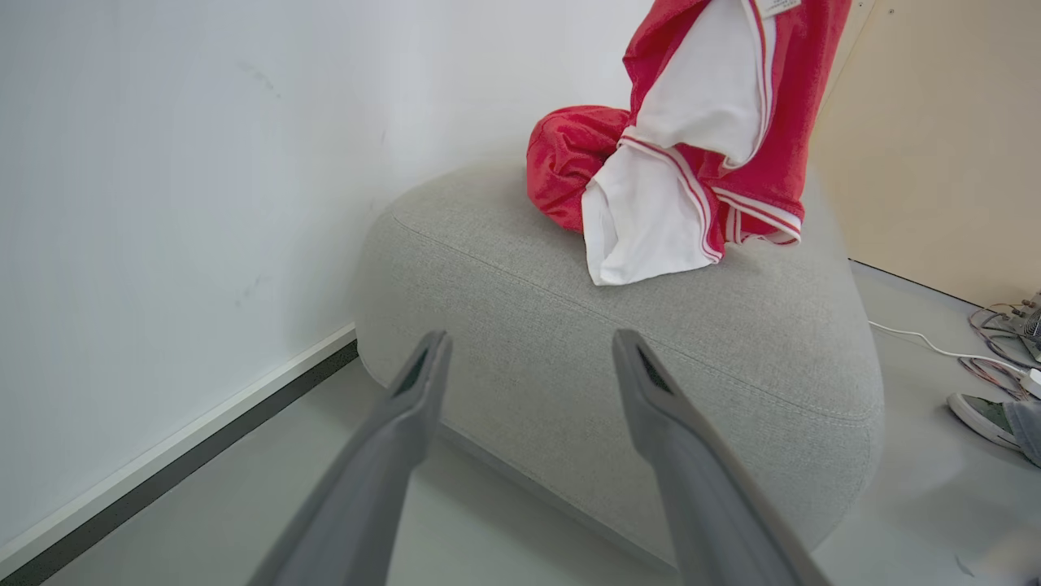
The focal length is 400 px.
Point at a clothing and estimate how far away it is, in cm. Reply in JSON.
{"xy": [695, 188], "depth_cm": 34.8}
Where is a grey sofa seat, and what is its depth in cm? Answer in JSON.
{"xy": [753, 322], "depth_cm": 34.0}
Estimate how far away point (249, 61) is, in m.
0.364
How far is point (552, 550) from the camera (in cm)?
48.7
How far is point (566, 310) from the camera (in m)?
0.356
